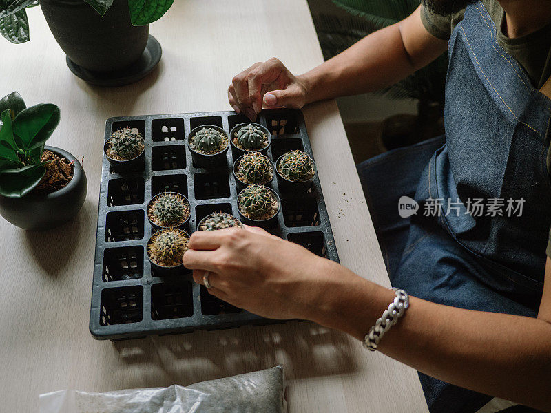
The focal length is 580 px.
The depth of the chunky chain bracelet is 62.7 cm.
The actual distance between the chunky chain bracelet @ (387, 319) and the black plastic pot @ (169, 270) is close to 25.3 cm.
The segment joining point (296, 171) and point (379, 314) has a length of 21.8 cm.
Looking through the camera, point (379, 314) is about 63.0 cm away.
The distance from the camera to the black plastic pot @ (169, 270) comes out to 67.3 cm.
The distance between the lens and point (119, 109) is 88.1 cm.
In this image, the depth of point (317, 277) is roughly 62.8 cm.
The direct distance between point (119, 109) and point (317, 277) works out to 44.0 cm.
